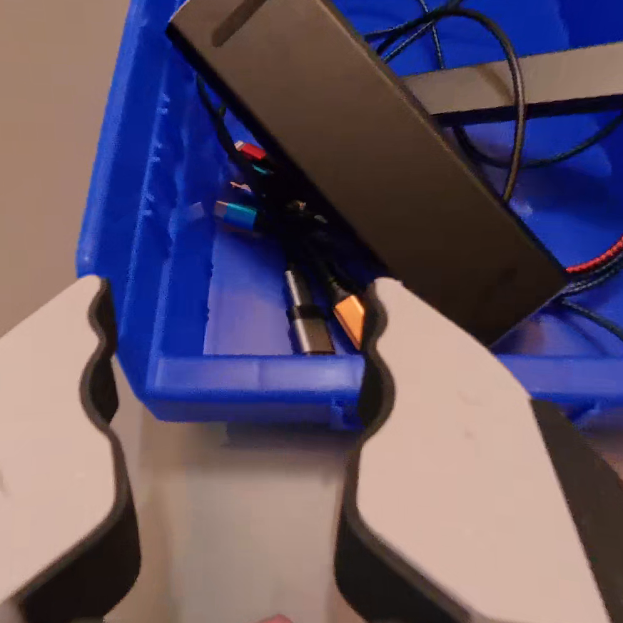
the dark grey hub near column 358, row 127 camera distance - 21.0 centimetres
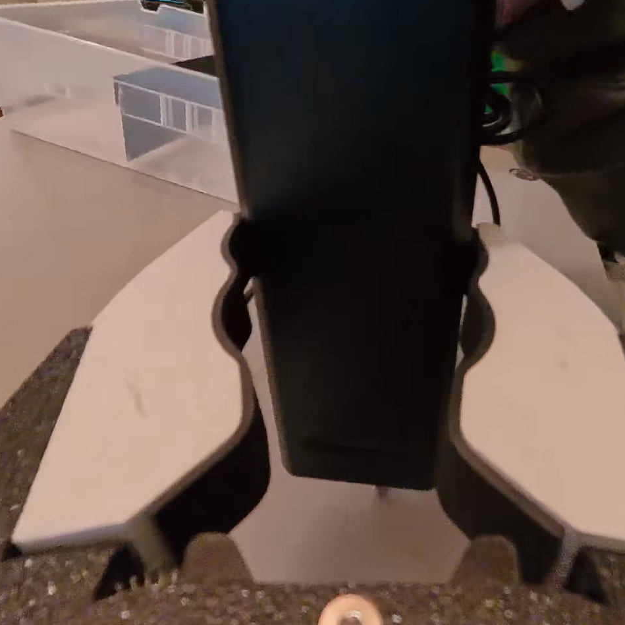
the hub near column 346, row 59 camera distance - 9.0 centimetres
